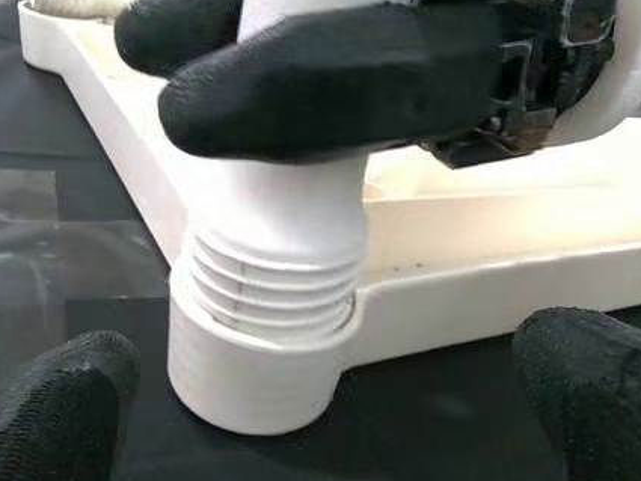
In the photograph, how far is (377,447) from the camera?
0.202m

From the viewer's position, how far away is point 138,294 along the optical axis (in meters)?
0.243

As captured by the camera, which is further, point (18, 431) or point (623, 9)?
point (623, 9)

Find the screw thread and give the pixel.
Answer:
(264, 288)

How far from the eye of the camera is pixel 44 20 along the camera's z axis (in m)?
0.402

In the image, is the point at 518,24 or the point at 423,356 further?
the point at 423,356

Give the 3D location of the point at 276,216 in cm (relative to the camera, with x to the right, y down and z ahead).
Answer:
(-1.2, -0.6, 15.5)

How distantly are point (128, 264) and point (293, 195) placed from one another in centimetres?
13.2

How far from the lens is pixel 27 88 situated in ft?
1.321

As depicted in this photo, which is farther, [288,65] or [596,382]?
[288,65]

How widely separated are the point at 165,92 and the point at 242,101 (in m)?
0.017

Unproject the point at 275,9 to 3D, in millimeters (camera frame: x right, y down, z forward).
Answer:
(-10, -50, 135)

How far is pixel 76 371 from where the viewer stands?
0.263 feet

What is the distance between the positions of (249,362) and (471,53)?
10.2cm

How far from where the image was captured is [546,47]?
12.8 centimetres

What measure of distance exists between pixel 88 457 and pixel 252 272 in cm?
9.0

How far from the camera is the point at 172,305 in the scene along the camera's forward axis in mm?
182

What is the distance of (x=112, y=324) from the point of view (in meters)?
0.224
